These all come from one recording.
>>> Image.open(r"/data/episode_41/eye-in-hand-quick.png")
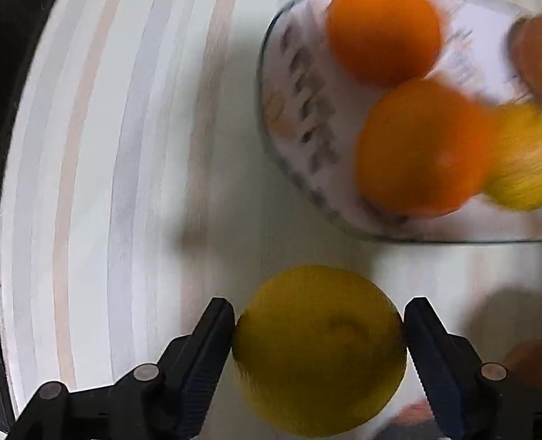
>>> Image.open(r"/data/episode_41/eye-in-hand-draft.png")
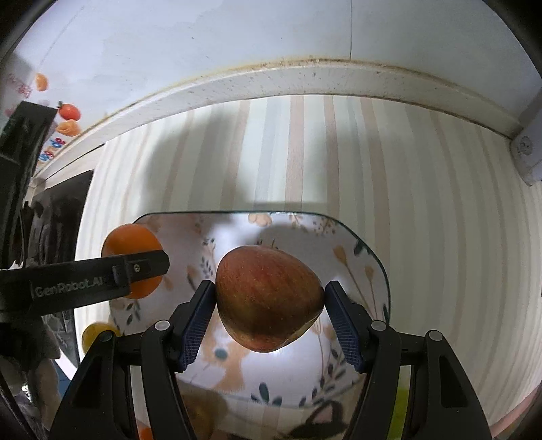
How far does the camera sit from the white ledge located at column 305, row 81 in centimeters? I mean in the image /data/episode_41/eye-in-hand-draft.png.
Looks like 19.5 cm.
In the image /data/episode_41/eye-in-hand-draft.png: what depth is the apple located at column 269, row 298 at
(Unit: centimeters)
Maybe 9.0 cm.
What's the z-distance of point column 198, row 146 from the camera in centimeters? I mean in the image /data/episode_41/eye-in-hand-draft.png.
About 23.0 cm.
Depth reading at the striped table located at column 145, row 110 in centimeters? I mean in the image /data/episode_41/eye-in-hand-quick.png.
About 19.0 cm from the camera.
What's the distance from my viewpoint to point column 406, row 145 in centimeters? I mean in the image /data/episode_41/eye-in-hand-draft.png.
Roughly 17.6 cm.
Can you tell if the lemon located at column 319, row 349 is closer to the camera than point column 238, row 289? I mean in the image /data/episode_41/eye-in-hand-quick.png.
yes
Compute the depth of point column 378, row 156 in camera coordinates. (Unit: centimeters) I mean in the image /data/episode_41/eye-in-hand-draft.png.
18.1 cm, roughly.
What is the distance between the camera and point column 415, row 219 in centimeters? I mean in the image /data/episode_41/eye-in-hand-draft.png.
Estimated at 16.1 cm.
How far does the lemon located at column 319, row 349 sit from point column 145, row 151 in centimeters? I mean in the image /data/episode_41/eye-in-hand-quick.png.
14.9 cm
